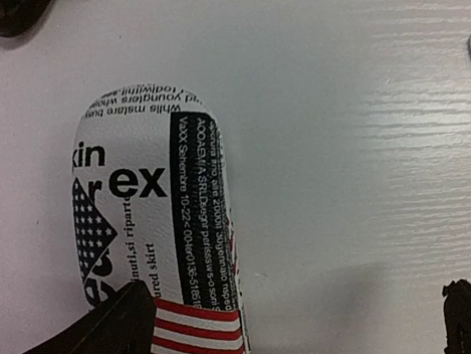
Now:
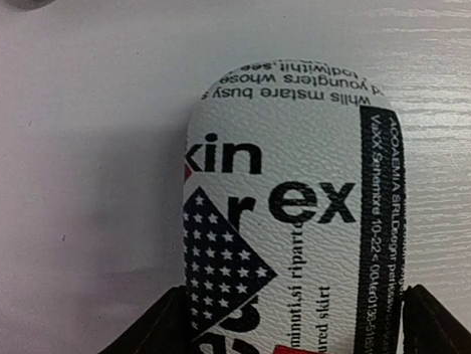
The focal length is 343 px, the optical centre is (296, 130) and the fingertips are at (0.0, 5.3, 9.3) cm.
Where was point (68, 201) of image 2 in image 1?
[40, 195]
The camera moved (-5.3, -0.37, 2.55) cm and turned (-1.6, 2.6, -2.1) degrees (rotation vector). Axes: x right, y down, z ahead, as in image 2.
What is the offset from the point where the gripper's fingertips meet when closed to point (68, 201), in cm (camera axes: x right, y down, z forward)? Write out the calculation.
Same point in image 1: (40, 195)
Lens distortion: too large to triangulate
Depth ≈ 11.5 cm
Right of the camera ≈ -9.2 cm
Down from the camera ≈ 2.8 cm
Offset = (right, down, depth) - fingertips = (-9.2, 2.8, 11.5) - (0.0, 5.3, 9.3) = (-9.2, -2.5, 2.2) cm
Between the fingers? no
